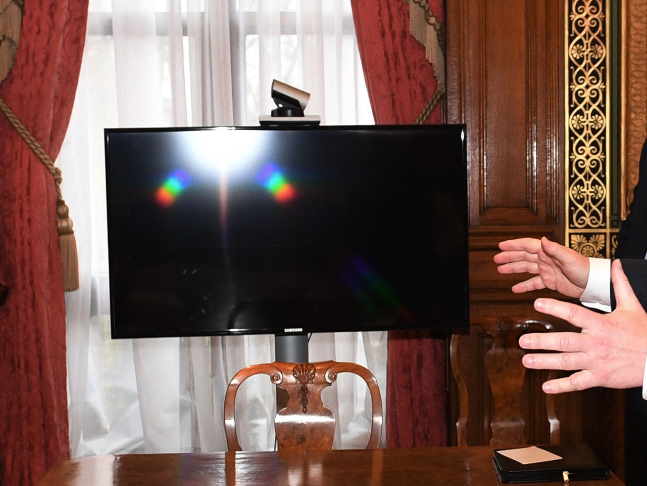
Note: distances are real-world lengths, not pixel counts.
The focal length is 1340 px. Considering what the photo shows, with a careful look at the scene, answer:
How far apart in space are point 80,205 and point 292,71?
37.7 inches

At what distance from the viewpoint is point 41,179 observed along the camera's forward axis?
4.94 meters

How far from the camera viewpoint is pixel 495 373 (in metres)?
3.79

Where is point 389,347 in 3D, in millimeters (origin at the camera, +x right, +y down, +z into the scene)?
(247, 397, 5055)

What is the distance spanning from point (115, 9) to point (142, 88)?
0.31m

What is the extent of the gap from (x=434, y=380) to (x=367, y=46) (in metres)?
1.29

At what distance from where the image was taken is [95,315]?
5123 millimetres

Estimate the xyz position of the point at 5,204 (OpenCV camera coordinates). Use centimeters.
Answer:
(-119, -14, 497)

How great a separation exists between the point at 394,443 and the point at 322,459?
76.6 inches

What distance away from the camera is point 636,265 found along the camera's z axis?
3005 millimetres

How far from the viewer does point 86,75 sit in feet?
16.7

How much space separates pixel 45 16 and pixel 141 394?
1456mm

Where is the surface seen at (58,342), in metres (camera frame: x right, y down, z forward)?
(-1.00, 0.37, 5.00)

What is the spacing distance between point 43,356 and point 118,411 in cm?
38

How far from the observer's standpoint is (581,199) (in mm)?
5165

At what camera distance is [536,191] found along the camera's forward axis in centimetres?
511

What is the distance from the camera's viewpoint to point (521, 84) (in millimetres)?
5050

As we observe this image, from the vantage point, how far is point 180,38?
16.6 feet
